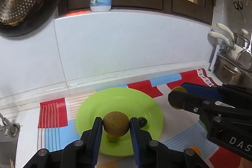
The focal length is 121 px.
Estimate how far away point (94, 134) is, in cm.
9.1
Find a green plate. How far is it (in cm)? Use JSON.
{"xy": [147, 106], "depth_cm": 32.4}
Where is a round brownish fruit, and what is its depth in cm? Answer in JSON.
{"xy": [116, 126], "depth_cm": 11.0}
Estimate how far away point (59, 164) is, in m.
0.062
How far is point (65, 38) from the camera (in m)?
0.268
